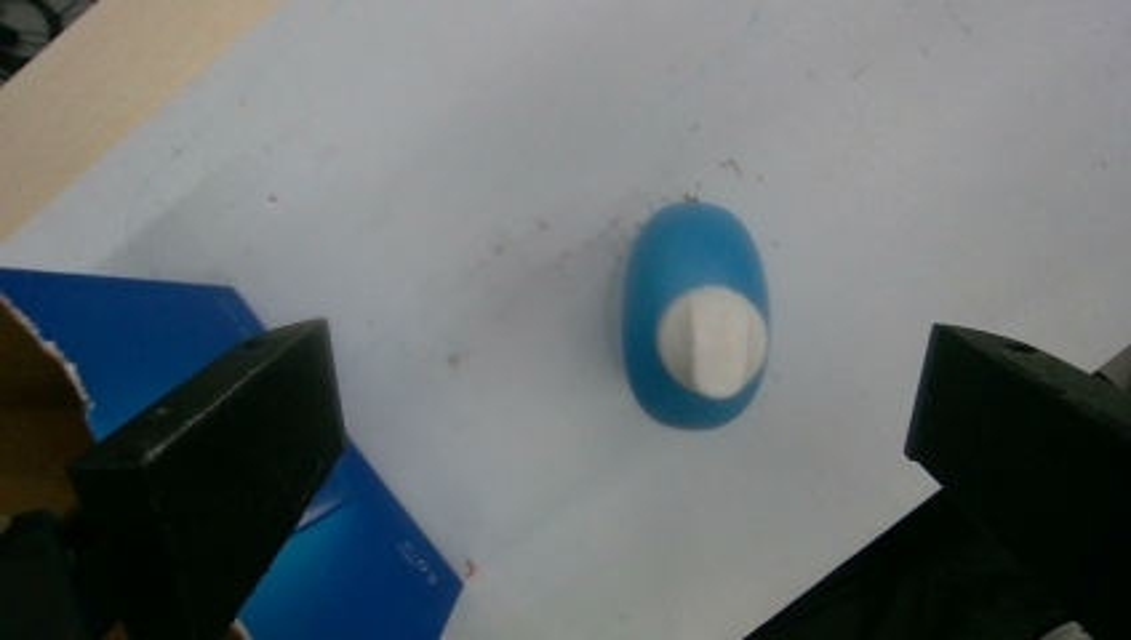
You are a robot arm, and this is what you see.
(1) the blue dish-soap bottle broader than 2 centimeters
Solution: Yep.
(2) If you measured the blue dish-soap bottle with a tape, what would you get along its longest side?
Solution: 8.2 centimeters.
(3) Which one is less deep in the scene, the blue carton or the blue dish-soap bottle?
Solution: The blue dish-soap bottle, I think.
